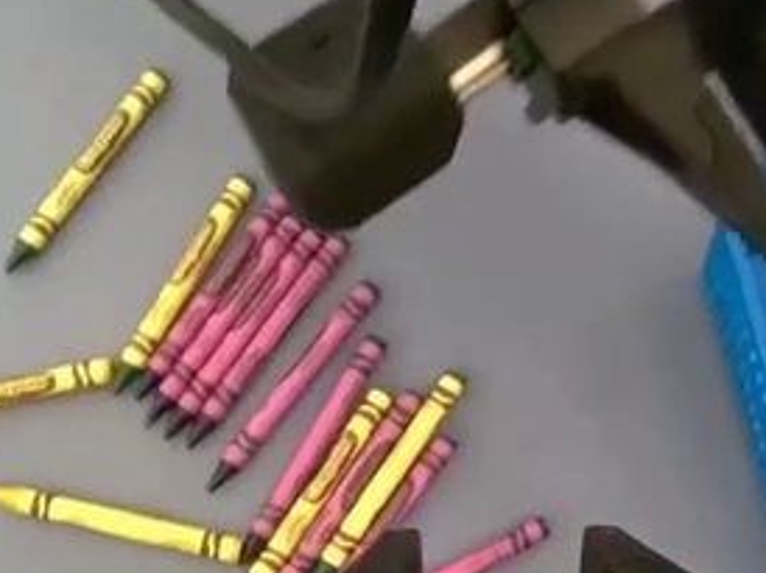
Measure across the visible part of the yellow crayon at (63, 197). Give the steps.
True size ≈ 8.9 cm
Edge pixels: (8, 268), (160, 75)
Size in the image = sqrt((160 - 8)^2 + (268 - 75)^2) = 246 px
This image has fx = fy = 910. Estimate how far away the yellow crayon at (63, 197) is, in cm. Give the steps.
Depth = focal length * true size / size in the image = 910 * 8.9 / 246 = 32.9 cm
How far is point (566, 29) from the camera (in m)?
0.19
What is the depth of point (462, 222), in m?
0.33
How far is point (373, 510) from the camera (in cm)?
31.1
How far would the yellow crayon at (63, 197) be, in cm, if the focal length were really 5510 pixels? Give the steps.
Depth = focal length * true size / size in the image = 5510 * 8.9 / 246 = 199.3 cm
